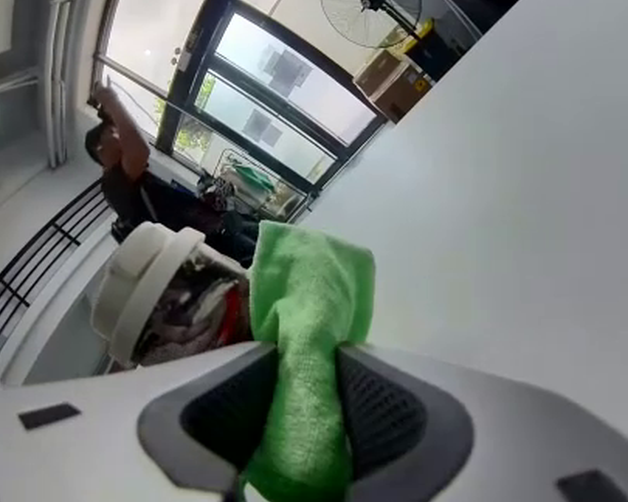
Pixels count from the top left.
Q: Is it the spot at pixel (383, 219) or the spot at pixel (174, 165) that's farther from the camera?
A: The spot at pixel (174, 165).
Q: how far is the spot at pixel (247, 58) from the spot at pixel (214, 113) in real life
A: 3.1 ft.
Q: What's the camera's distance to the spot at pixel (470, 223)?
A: 0.6 ft.
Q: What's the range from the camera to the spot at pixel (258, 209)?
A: 11.2 ft.
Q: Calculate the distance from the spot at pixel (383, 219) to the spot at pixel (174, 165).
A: 13.6 ft.
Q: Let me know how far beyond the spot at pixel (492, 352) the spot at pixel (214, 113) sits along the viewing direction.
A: 8.9 ft.
